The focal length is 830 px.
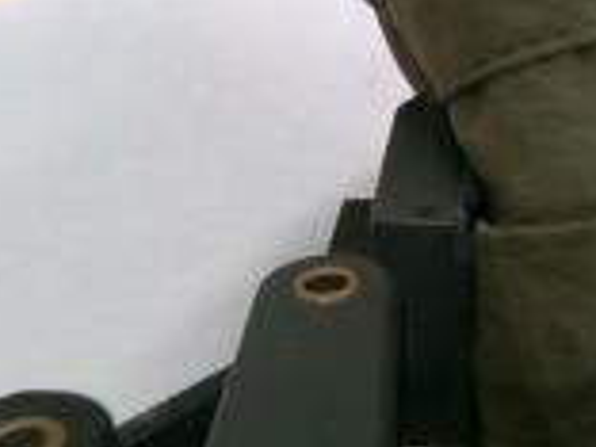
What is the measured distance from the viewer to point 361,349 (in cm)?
6.6

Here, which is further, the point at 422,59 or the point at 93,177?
the point at 93,177

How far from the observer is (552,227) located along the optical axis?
77 mm

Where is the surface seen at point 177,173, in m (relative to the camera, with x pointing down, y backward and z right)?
(-0.014, -0.236, -0.031)

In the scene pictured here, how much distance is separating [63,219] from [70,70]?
47mm

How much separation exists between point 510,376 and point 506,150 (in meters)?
0.023

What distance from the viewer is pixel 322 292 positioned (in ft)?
0.253

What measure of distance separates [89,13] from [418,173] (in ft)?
0.639

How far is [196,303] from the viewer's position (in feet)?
0.719

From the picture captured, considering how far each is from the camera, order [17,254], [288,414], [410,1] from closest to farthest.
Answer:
1. [288,414]
2. [410,1]
3. [17,254]

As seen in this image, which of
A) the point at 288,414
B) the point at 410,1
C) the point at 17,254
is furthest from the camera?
the point at 17,254

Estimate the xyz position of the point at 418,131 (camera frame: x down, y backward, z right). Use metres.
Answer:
(-0.010, -0.094, 0.014)

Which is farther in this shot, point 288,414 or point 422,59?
point 422,59

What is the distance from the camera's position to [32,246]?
0.220m

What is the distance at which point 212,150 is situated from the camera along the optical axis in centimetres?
24.1

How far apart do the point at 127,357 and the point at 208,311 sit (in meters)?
0.021

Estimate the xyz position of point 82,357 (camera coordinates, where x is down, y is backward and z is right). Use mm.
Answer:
(30, -209, -48)

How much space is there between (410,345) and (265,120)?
0.175m

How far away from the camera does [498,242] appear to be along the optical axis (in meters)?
0.079

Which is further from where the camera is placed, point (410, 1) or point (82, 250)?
point (82, 250)

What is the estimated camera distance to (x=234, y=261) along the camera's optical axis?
22.6 cm

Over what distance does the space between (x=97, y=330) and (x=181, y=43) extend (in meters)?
0.092

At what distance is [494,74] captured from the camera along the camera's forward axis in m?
0.080
